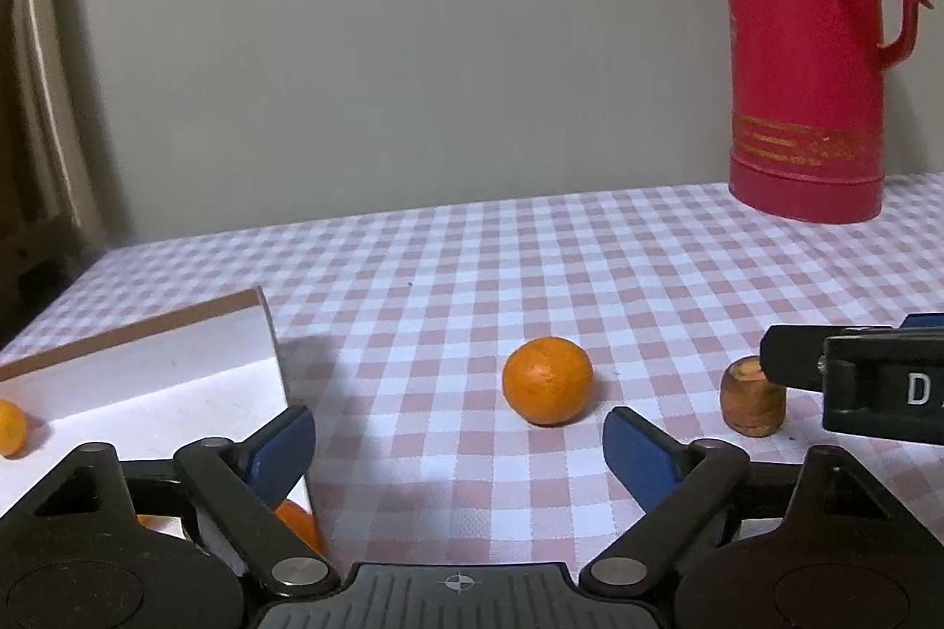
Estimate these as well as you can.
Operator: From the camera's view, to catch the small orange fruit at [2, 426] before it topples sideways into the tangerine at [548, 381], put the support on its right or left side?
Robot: Right.
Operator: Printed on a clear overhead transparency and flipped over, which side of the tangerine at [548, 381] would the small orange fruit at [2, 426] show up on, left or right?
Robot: Right.
